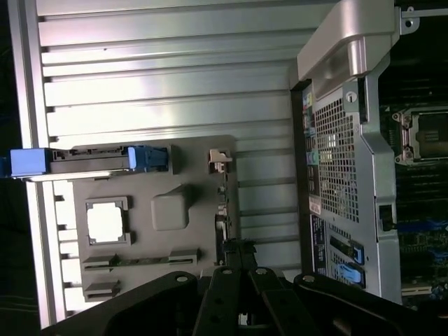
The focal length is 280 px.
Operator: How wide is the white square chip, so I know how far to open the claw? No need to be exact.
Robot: 4 cm
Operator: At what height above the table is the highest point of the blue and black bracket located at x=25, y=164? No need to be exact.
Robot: 16 cm
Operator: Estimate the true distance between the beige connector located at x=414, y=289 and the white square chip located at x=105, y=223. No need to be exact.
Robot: 41 cm
